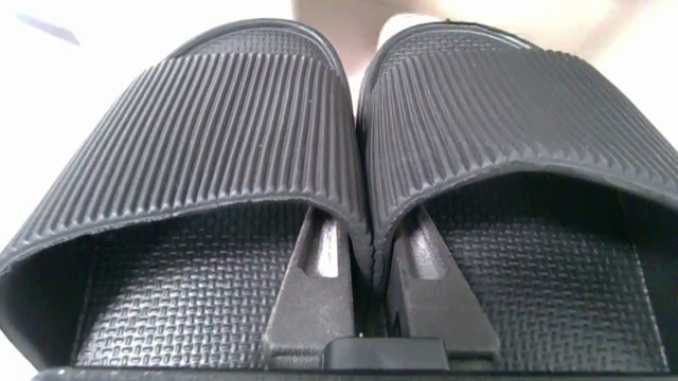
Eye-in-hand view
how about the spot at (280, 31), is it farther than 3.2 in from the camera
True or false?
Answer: True.
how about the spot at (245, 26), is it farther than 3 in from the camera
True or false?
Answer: True.
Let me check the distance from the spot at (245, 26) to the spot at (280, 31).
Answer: 0.6 in.
